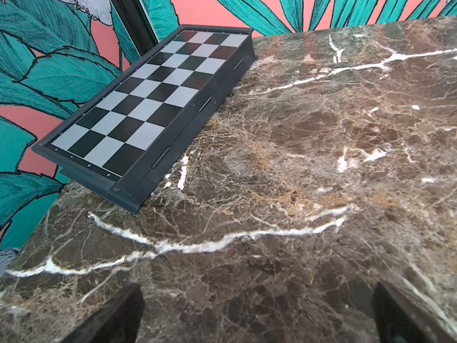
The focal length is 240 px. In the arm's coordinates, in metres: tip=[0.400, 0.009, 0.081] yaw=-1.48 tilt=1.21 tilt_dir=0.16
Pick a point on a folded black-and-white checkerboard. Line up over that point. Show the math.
Folded black-and-white checkerboard: at (149, 101)
Where the gripper would land: (275, 328)
Offset right in the image ≈ -0.115 m
Offset up in the image ≈ 0.181 m
Image right, in the arm's axes = (cos(yaw), sin(yaw)) = (cos(-1.48), sin(-1.48)) = (0.091, -0.996)
Image up, in the arm's axes = (-sin(yaw), cos(yaw)) = (0.996, 0.091)
Move = offset right × image right + offset up × image up = -0.115 × (0.091, -0.996) + 0.181 × (0.996, 0.091) = (0.170, 0.131) m
Goal = tip + move = (0.400, 0.009) + (0.170, 0.131) = (0.570, 0.140) m
Distance to move = √(0.170² + 0.131²) = 0.215 m
Lined up already (within 0.02 m)? 0.215 ≥ 0.02, so no
